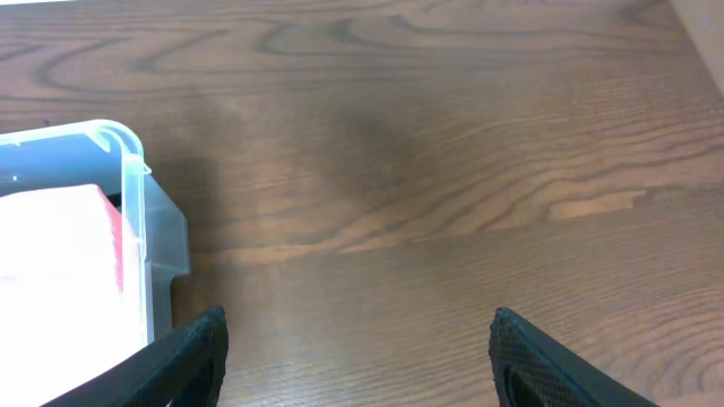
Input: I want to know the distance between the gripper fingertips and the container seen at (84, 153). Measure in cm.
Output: Approx. 26.8 centimeters.
